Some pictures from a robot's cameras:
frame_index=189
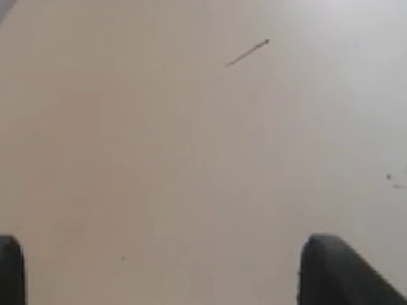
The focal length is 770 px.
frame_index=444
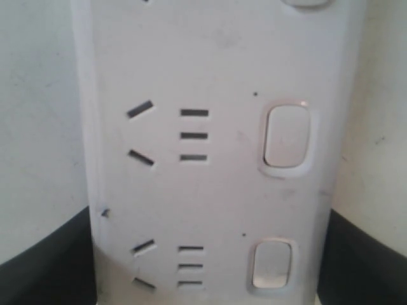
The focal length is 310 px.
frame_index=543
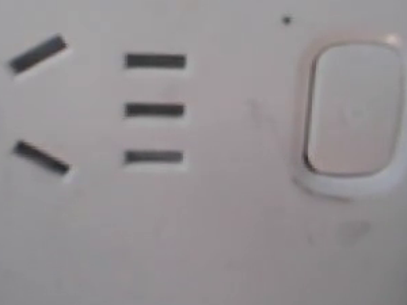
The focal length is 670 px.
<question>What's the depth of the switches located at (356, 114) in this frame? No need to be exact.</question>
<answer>Approx. 8cm</answer>
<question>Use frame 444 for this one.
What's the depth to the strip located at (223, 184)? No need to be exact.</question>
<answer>Approx. 8cm</answer>
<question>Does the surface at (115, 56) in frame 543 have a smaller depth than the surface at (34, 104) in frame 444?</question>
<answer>Yes</answer>
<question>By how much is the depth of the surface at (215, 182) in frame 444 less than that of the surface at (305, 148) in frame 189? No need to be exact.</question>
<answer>38cm</answer>
